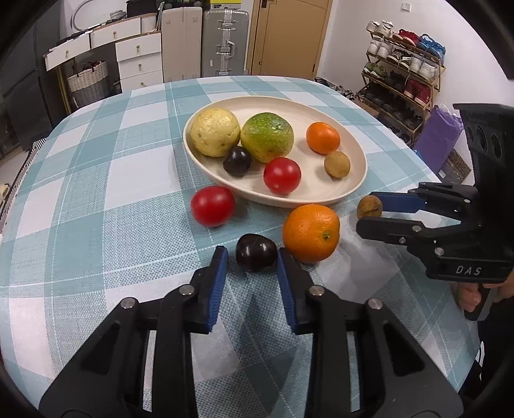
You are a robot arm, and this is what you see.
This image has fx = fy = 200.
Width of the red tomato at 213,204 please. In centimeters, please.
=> Maybe 3.0 cm.
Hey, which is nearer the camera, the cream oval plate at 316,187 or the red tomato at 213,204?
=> That's the red tomato.
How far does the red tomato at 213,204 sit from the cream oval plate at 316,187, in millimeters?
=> Roughly 103 mm.
